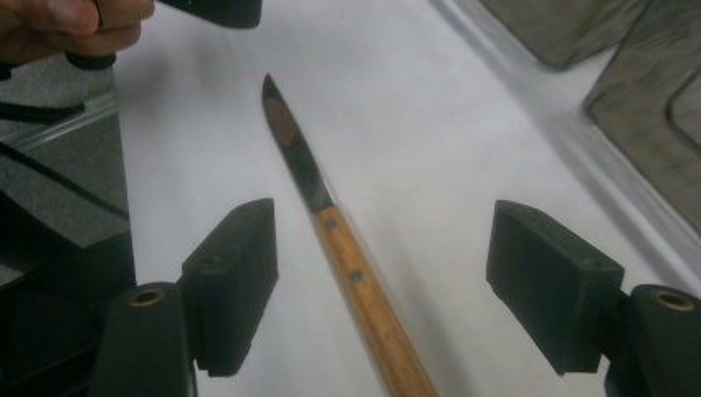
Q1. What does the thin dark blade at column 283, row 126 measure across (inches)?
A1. 0.6 in

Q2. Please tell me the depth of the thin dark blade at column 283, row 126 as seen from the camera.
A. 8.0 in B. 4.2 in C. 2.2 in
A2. A. 8.0 in

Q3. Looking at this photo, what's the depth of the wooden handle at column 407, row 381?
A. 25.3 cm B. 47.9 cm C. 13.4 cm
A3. C. 13.4 cm

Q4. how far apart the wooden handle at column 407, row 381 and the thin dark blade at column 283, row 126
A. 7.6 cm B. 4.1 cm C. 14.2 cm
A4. C. 14.2 cm

